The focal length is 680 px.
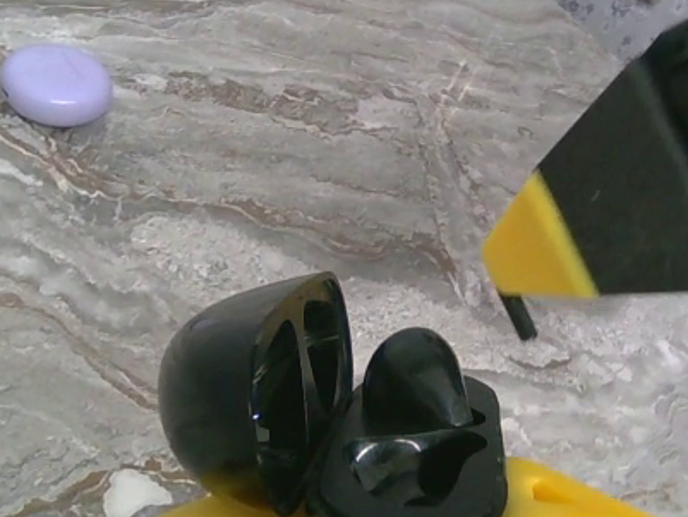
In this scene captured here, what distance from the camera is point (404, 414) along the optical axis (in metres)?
0.082

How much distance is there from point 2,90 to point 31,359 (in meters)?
0.154

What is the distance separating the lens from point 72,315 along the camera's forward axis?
0.271 meters

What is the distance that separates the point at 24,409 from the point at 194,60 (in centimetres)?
24.0

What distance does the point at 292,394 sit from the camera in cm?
7.5

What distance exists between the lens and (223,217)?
1.094ft

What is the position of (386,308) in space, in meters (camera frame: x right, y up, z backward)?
(0.021, -0.024, -0.331)

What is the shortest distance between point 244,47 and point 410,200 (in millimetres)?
151

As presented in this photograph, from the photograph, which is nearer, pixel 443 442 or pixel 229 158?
pixel 443 442

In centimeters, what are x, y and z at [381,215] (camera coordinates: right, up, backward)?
(2.1, 2.4, -37.4)

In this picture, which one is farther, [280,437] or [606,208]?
[606,208]

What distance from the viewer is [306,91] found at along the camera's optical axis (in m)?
0.429

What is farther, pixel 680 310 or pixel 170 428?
pixel 680 310

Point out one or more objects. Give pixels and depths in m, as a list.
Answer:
- pale lilac disc (57, 85): 0.326 m

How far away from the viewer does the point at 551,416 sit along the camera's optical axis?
32.1 cm

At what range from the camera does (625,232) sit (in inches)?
6.19

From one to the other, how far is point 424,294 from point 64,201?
0.175 metres

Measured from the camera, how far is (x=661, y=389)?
361mm
